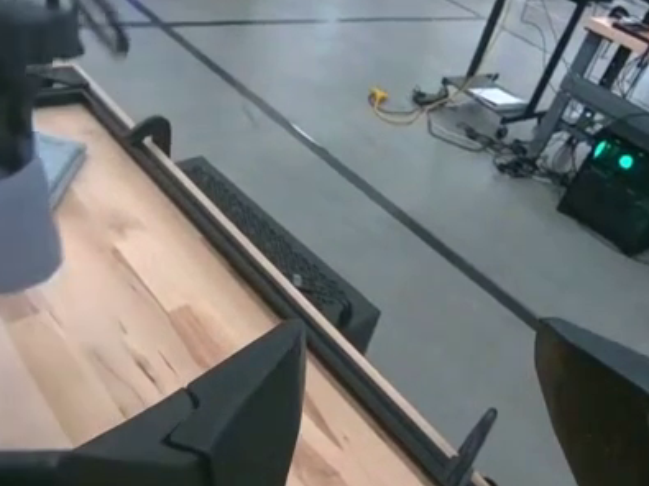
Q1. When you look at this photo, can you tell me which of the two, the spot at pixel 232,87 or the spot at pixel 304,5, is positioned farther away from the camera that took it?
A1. The spot at pixel 304,5

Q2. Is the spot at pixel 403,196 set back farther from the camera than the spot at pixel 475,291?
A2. Yes

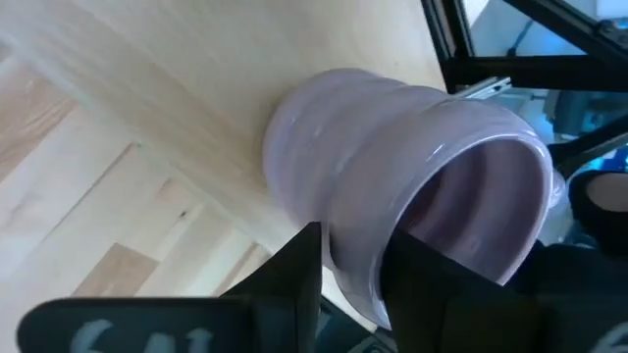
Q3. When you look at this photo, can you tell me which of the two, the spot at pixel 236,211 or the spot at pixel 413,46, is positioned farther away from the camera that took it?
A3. The spot at pixel 413,46

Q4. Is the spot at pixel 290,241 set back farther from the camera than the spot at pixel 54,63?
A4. No

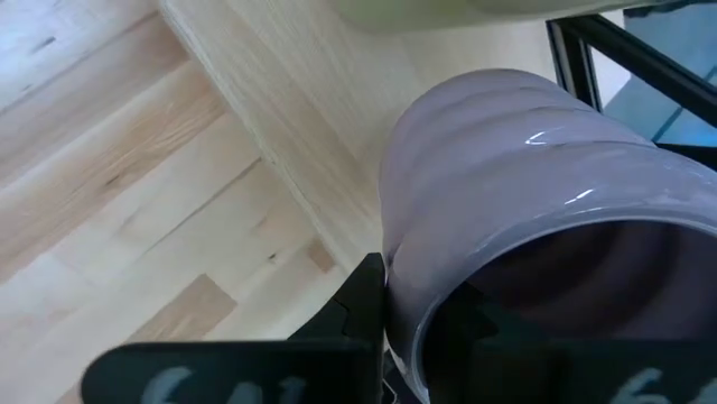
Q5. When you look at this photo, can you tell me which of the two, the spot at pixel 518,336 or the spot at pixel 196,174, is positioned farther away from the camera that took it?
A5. The spot at pixel 196,174

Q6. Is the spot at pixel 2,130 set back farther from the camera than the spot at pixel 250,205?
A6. No

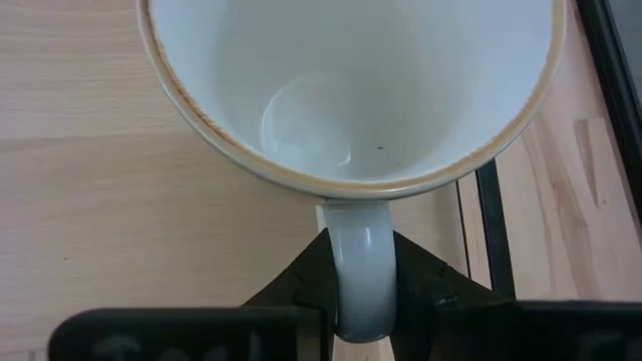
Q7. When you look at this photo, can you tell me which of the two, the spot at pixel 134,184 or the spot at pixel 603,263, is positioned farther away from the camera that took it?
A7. The spot at pixel 603,263

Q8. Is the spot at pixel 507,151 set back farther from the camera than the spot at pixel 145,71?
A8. Yes

